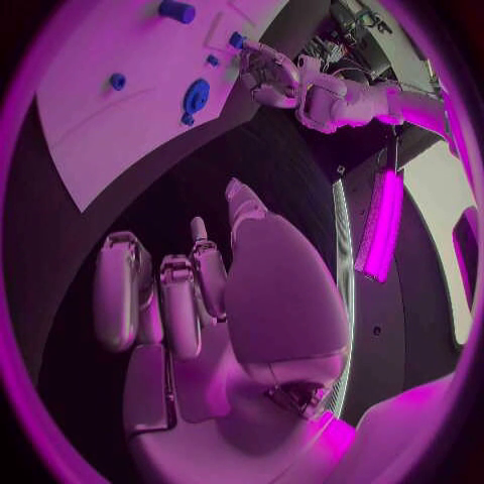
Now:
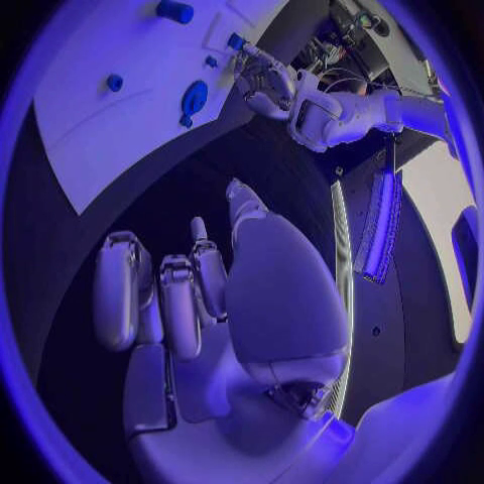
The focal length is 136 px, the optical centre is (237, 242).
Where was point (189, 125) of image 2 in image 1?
[190, 123]
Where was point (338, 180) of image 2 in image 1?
[339, 179]
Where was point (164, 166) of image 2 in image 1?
[166, 165]
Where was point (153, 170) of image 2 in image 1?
[154, 169]
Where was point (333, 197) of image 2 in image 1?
[334, 195]
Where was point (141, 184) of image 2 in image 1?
[142, 182]
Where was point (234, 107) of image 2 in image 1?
[235, 105]
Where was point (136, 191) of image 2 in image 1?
[137, 189]
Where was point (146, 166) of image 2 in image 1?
[147, 165]
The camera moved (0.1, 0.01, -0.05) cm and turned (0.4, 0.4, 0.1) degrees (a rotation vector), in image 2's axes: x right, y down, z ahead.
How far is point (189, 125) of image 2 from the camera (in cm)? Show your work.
Same point in image 1: (190, 123)
Lens distortion: too large to triangulate
Depth by eye ≈ 23.0 cm
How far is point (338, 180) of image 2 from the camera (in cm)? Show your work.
Same point in image 1: (339, 179)
Lens distortion: too large to triangulate
Depth by eye ≈ 217.3 cm
